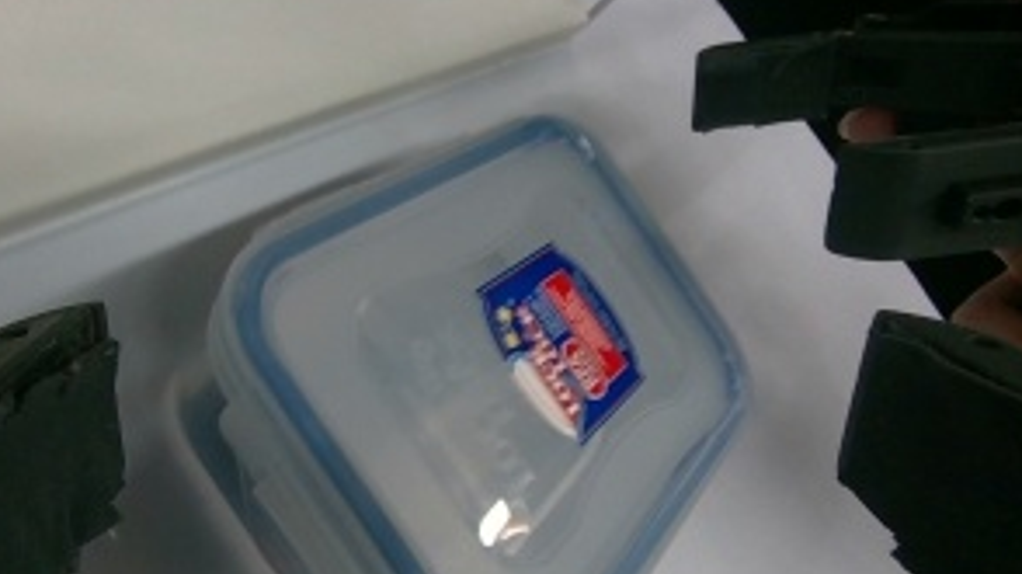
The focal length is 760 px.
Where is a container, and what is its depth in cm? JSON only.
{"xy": [477, 367], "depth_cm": 14.1}
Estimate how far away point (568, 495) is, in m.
0.140
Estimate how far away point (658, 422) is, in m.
0.163
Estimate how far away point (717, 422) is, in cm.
17.8
